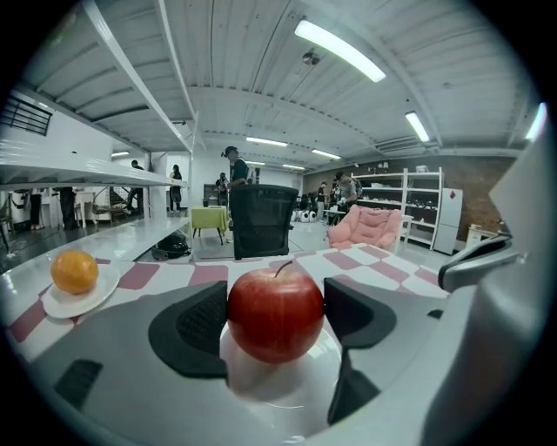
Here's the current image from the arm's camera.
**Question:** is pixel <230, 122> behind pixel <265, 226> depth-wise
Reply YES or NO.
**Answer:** YES

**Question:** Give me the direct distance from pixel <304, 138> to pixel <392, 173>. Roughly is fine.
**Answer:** 3.0 meters

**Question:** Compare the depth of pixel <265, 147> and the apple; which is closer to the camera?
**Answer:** The apple

